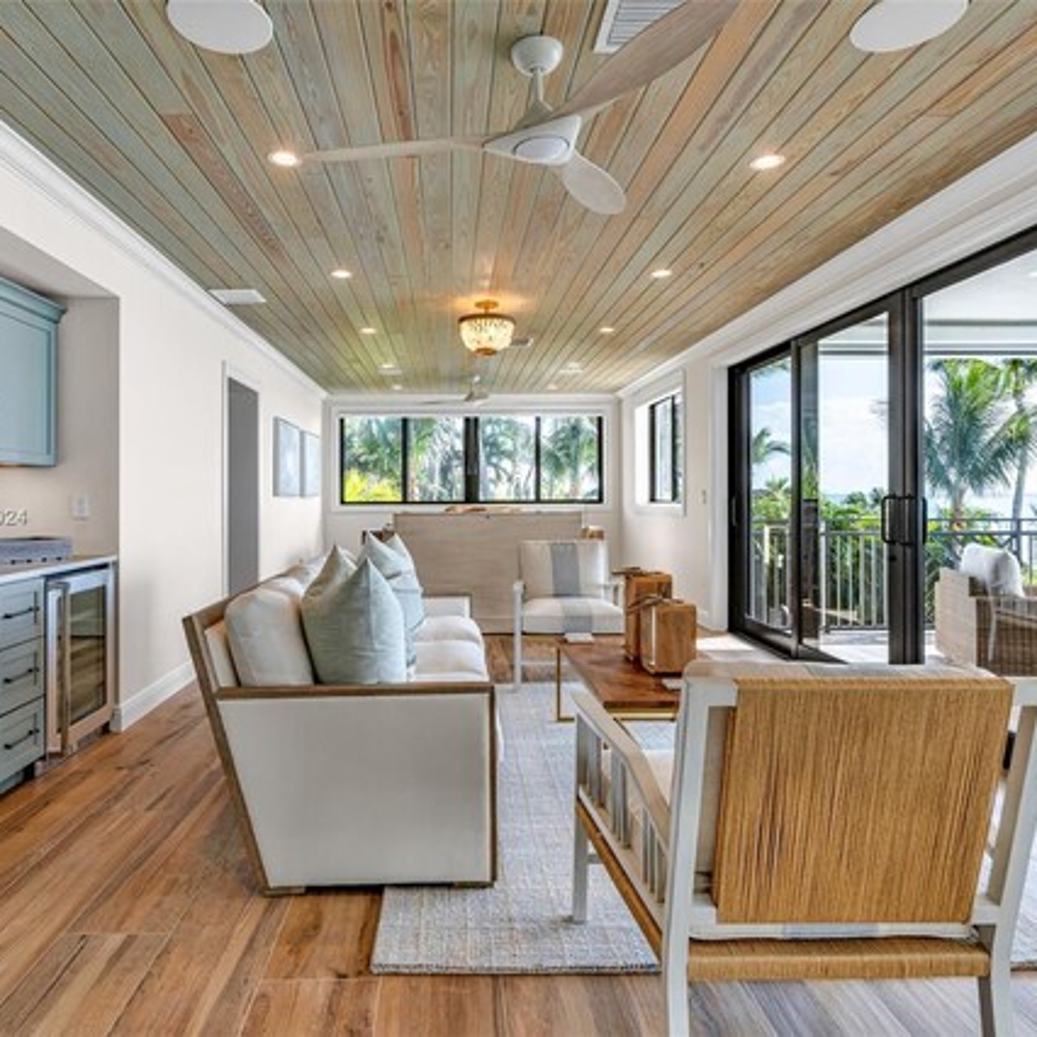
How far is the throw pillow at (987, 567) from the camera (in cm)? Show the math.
Edges: (957, 569), (1021, 569)
Physical size ~ 27.6 cm
Size in pixels = 1021 - 957 = 64 px
Focal length ~ 780 px
Depth = focal length * physical size / size in pixels = 780 * 27.6 / 64 = 336.4 cm
